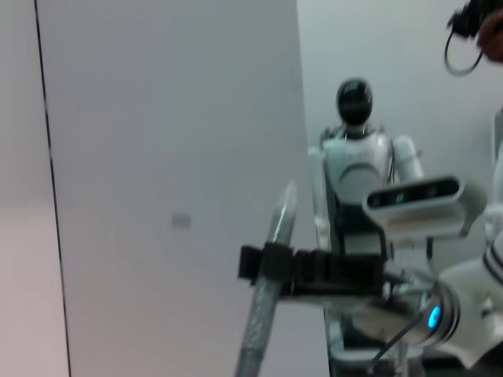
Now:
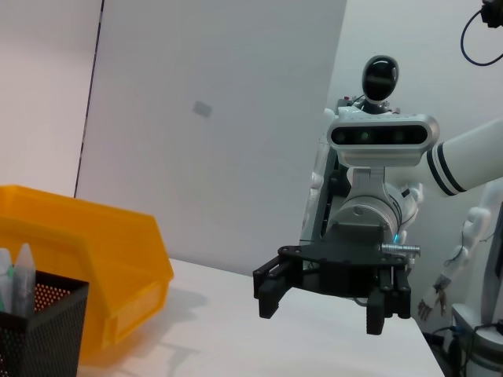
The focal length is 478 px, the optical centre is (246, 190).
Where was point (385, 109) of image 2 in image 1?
[369, 131]
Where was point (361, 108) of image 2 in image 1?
[345, 137]
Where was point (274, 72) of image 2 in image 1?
[246, 155]
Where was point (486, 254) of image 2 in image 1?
out of view
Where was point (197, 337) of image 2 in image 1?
out of view
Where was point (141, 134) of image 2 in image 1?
[125, 260]
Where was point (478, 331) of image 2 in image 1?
out of view
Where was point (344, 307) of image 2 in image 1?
out of view
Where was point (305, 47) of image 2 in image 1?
[270, 121]
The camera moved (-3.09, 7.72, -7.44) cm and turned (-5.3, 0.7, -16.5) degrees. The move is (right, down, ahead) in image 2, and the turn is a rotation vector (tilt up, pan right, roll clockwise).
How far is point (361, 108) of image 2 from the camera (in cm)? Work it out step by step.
Match in image 1: (345, 137)
Lens distortion: small
Corrected for the turn = (345, 137) rotated by (5.3, -0.7, 16.5) degrees = (358, 122)
Disparity in y = 122 - 108 = 14 px
Pixels from centre = 122 - 190 = -68 px
Depth = (focal length × move down - pixels from centre × move ahead) / disparity = (478 × 7.72 - (-68) × (-7.44)) / 14 = (3690.16 - 505.92) / 14 = 3184.24 / 14 = 227.4 cm
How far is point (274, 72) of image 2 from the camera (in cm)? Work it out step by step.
Match in image 1: (246, 155)
Lens distortion: small
Corrected for the turn = (246, 155) rotated by (5.3, -0.7, 16.5) degrees = (257, 111)
Disparity in y = 111 - 72 = 39 px
Pixels from centre = 111 - 190 = -79 px
Depth = (focal length × move down - pixels from centre × move ahead) / disparity = (478 × 7.72 - (-79) × (-7.44)) / 39 = (3690.16 - 587.76) / 39 = 3102.4 / 39 = 79.5 cm
